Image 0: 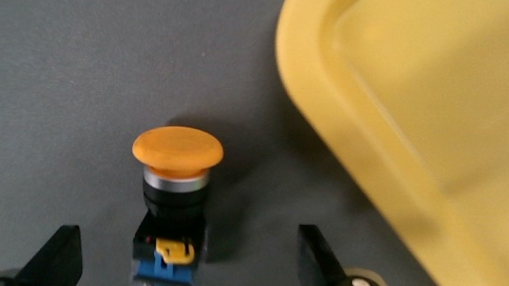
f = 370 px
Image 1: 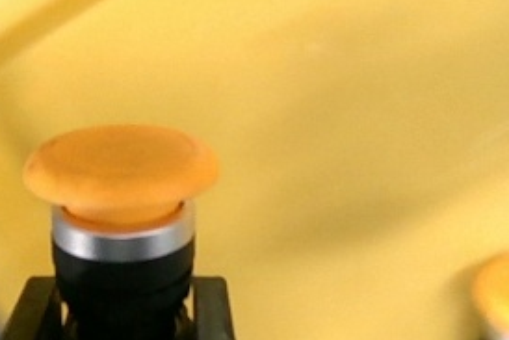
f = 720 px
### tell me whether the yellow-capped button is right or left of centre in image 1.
left

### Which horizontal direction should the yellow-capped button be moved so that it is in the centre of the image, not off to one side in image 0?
right

